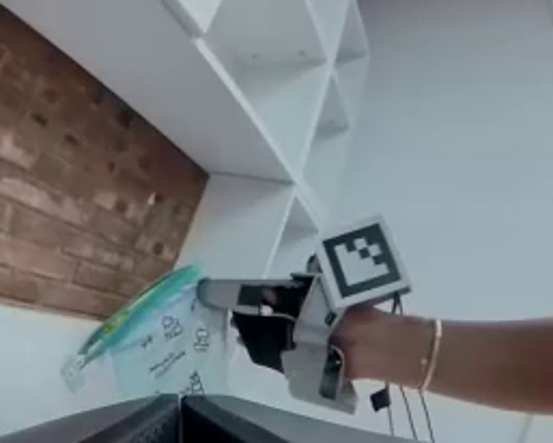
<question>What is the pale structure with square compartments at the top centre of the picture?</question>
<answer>It is a white shelving unit with open compartments.</answer>
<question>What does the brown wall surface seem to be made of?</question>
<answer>It seems to be made of brick.</answer>
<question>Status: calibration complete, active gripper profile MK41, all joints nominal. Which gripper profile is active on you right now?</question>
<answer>Your active gripper profile is MK41.</answer>
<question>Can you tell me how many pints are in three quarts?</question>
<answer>There are six pints in three quarts.</answer>
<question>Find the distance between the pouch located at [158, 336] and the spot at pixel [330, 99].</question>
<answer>Roughly 32.2 in</answer>
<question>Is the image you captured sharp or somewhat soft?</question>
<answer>The image is somewhat soft, with fine details looking blurry.</answer>
